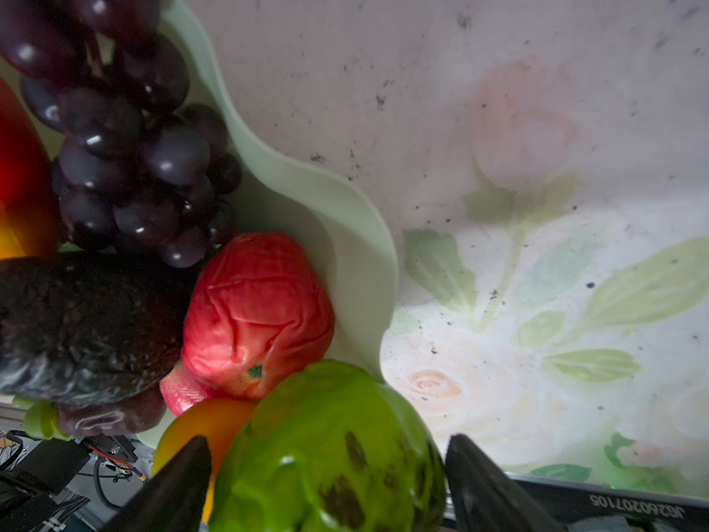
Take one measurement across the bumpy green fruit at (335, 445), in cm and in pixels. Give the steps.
True size ≈ 6.1 cm
Edge pixels: (230, 445), (435, 445)
Size in pixels = 435 - 230 = 205 px
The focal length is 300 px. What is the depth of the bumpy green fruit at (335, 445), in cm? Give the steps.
Depth = focal length * true size / size in pixels = 300 * 6.1 / 205 = 8.9 cm
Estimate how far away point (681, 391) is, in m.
0.142
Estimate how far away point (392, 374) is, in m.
0.193
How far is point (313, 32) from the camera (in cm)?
11.4
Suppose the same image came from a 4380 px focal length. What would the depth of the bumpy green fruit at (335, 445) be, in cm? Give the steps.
Depth = focal length * true size / size in pixels = 4380 * 6.1 / 205 = 130.3 cm
